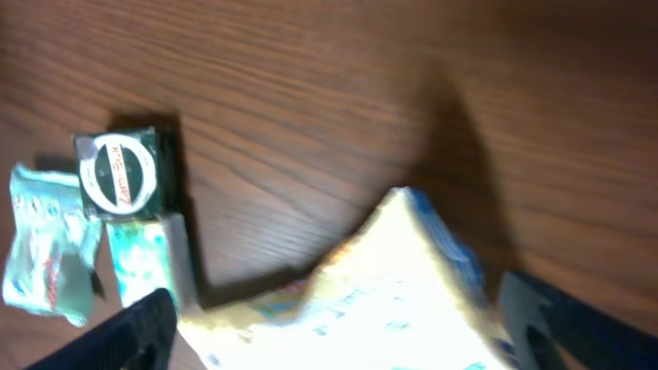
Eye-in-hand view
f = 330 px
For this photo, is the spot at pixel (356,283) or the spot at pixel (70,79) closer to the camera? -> the spot at pixel (356,283)
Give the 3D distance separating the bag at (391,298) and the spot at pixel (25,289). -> 11.1 inches
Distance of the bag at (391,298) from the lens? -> 6.4 inches
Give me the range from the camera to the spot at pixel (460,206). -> 8.3 inches
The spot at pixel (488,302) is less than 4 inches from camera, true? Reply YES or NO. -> NO
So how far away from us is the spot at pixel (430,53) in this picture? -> 7.9 inches
